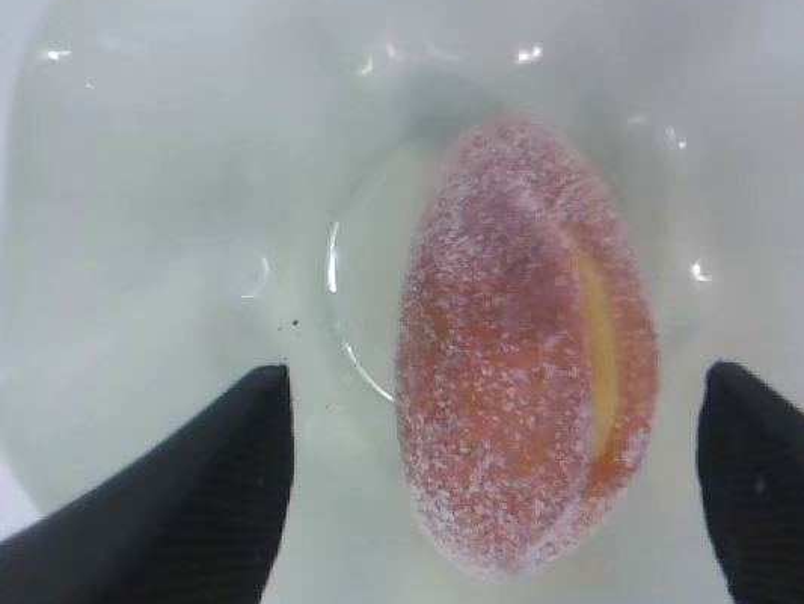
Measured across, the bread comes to 0.062 m.
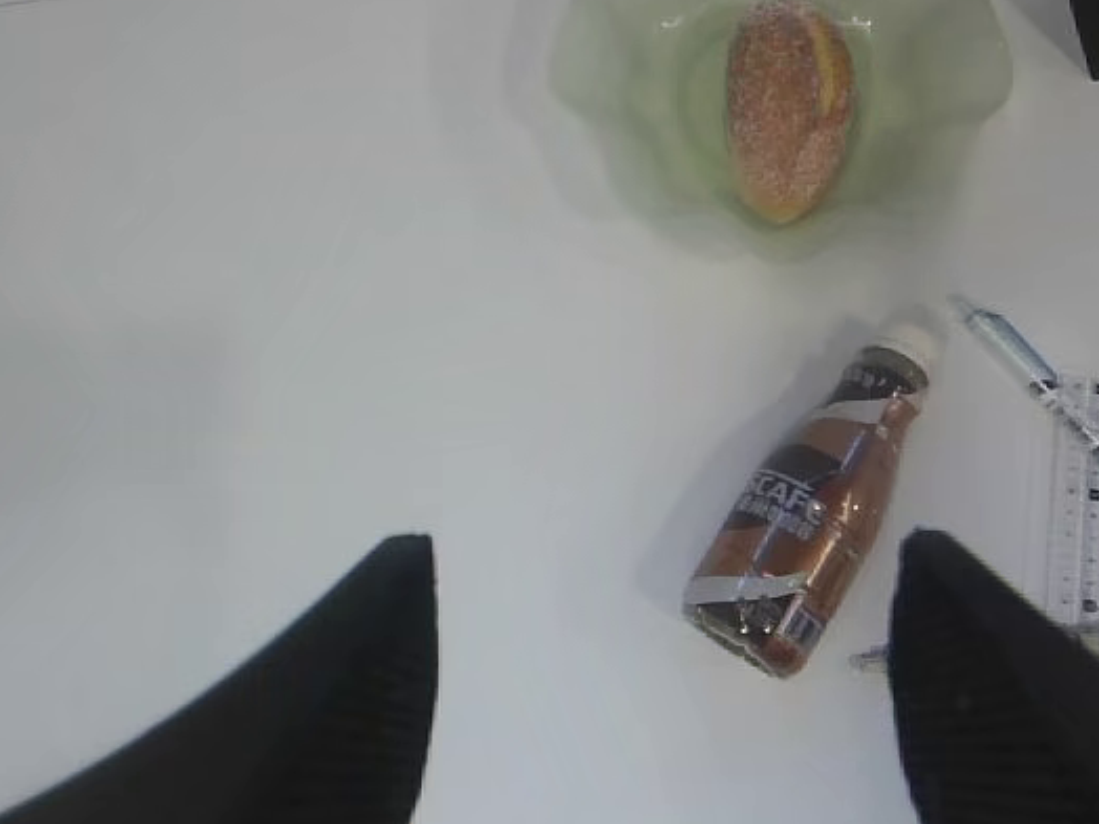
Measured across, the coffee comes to 0.057 m.
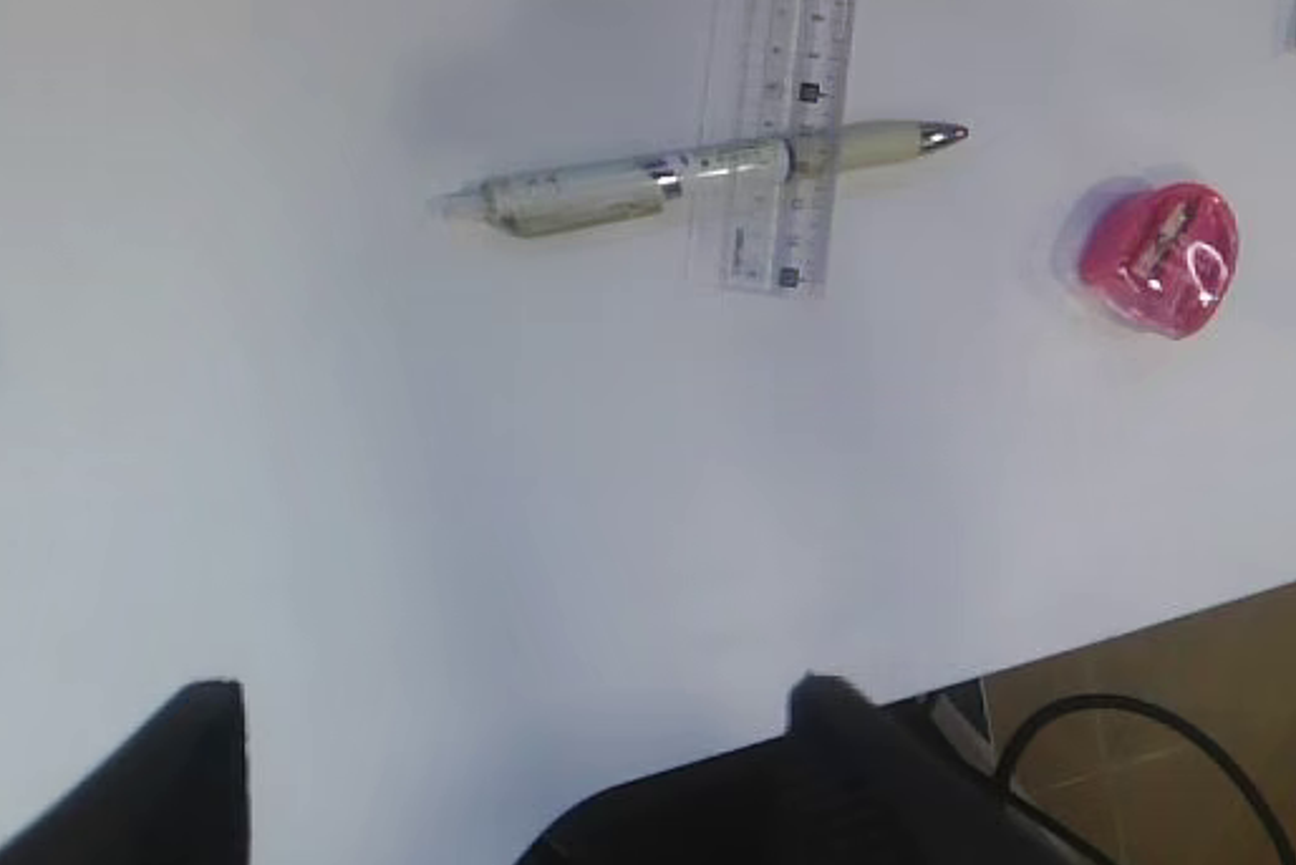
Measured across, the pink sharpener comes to 0.040 m.
